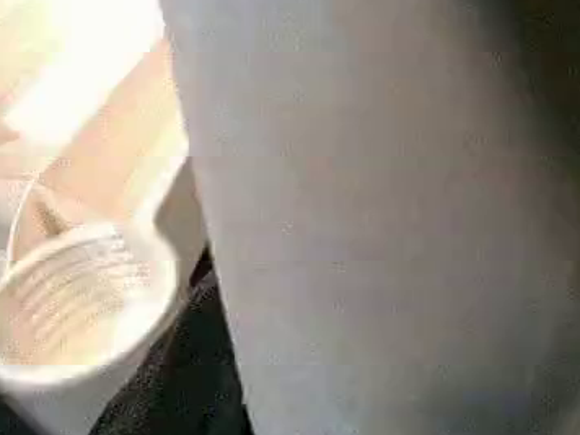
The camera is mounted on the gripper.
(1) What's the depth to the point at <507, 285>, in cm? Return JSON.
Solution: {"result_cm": 4.7}
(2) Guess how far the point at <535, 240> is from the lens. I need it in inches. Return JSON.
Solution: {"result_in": 1.7}
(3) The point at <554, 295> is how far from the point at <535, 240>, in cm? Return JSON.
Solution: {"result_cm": 0.6}
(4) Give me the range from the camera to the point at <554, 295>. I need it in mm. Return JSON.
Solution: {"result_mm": 47}
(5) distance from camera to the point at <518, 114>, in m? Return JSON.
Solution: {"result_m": 0.039}
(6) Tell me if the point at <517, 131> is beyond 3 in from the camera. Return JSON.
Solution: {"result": false}
